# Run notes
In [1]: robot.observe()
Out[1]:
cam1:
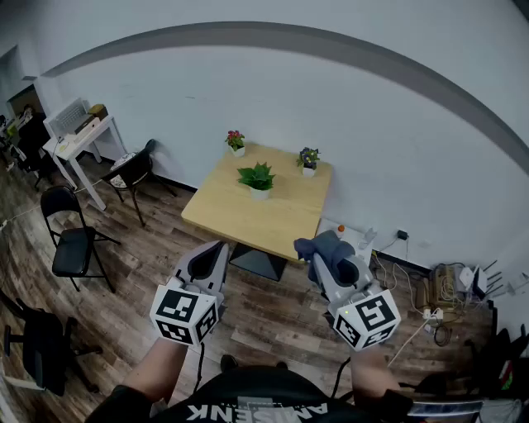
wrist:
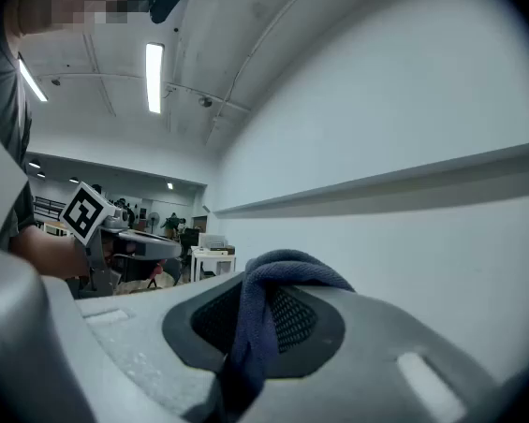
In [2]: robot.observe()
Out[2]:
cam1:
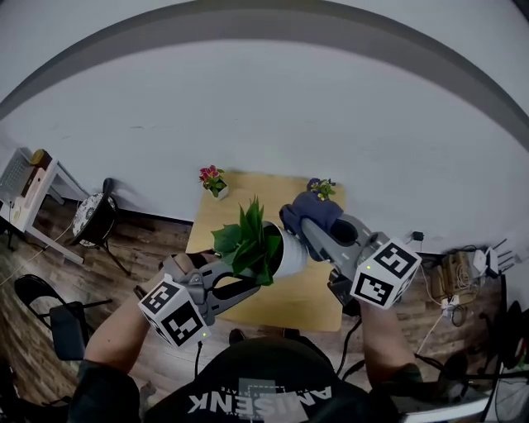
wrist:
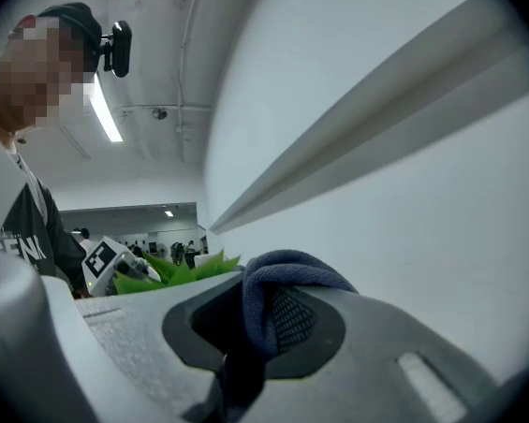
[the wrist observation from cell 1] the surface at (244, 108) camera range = 1.99 m
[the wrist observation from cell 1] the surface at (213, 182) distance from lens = 3.37 m
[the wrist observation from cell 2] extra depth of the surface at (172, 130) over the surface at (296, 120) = 1.68 m
